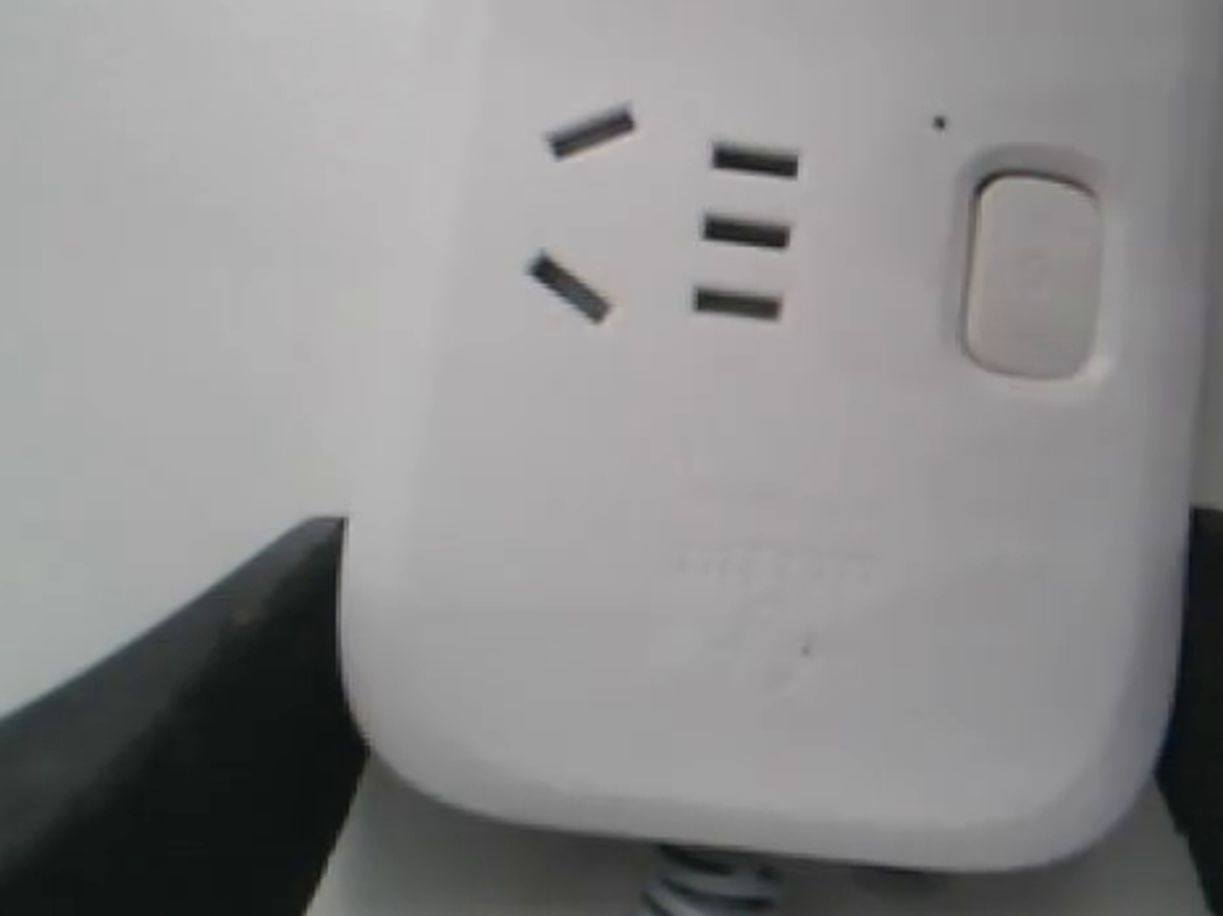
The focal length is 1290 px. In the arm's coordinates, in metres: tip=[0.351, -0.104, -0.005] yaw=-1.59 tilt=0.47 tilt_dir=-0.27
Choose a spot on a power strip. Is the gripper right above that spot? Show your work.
Power strip: pixel (770, 528)
Spot straight below the gripper: (769, 658)
Gap right in the picture ~ -0.003 m
Gap up in the picture ~ 0.013 m
Picture right, in the arm's axes = (cos(yaw), sin(yaw)) = (cos(-1.59), sin(-1.59)) = (-0.019, -1.000)
Picture up, in the arm's axes = (-sin(yaw), cos(yaw)) = (1.000, -0.019)
Move = gap right * picture right + gap up * picture up = -0.003 * (-0.019, -1.000) + 0.013 * (1.000, -0.019) = (0.013, 0.003) m
New position = tip + move = (0.351, -0.104) + (0.013, 0.003) = (0.364, -0.101) m
Distance to move = sqrt(0.013**2 + 0.003**2) = 0.013 m
Lined up (within 0.02 m)? 0.013 < 0.02, so yes
